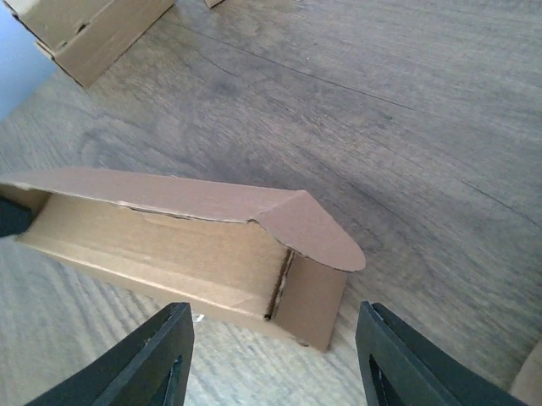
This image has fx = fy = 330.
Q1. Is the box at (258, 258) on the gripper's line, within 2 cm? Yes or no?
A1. Yes

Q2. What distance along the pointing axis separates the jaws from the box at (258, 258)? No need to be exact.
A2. 4 cm

